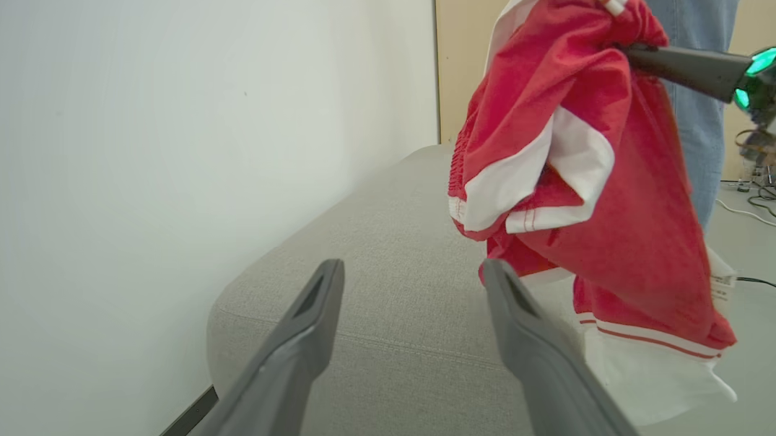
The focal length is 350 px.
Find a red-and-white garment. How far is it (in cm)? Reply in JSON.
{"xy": [594, 187], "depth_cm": 21.5}
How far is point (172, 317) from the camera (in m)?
0.693
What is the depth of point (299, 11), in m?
0.888
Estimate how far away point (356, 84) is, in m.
1.166
